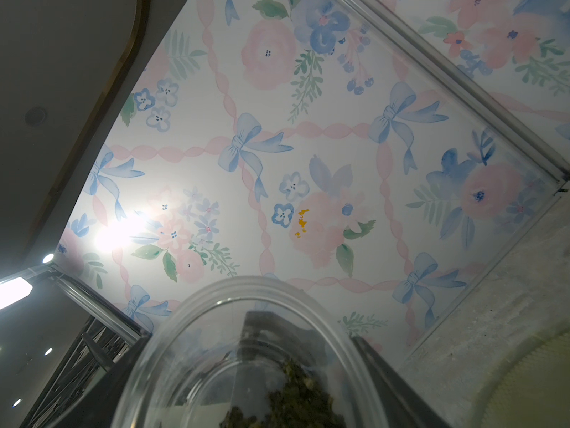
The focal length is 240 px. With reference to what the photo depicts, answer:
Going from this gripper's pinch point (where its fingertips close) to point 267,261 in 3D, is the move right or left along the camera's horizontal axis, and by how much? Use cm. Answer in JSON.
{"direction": "left", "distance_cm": 4.0}

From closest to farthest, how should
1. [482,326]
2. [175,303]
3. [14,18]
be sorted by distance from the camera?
[482,326]
[175,303]
[14,18]

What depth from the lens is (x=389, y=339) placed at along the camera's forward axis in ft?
2.35

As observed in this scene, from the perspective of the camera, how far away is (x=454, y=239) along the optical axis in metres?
0.69

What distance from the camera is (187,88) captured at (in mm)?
555

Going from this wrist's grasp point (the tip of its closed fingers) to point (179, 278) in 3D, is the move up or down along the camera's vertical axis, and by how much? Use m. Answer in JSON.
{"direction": "down", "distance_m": 0.117}

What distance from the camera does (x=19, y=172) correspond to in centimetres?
132.8

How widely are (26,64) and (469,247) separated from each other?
206.0 centimetres

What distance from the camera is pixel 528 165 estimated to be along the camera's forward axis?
67.2cm

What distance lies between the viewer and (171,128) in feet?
1.84

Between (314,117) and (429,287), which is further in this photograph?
(429,287)

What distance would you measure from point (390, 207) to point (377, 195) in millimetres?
46

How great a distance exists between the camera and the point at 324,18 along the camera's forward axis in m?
0.58

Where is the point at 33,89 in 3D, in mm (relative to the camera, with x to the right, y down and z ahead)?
(-1422, -660, 1186)

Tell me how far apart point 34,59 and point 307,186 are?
1640mm

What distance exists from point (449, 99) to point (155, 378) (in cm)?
77.7

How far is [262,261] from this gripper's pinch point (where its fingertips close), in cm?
55.4

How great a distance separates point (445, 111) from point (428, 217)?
0.805 feet

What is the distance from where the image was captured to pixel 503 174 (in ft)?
2.22

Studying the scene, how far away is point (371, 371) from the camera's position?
8.0cm

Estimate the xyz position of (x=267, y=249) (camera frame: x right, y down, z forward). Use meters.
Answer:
(-0.051, 0.087, 0.637)

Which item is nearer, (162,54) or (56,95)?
(162,54)

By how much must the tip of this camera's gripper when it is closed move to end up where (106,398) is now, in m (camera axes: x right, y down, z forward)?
(-0.038, -0.004, -0.035)

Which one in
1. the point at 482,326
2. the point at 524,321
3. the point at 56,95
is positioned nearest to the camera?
the point at 524,321

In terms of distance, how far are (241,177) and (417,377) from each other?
23.86 inches

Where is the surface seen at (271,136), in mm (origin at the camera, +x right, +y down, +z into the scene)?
(-37, -180, 597)

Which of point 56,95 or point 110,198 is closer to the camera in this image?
point 110,198
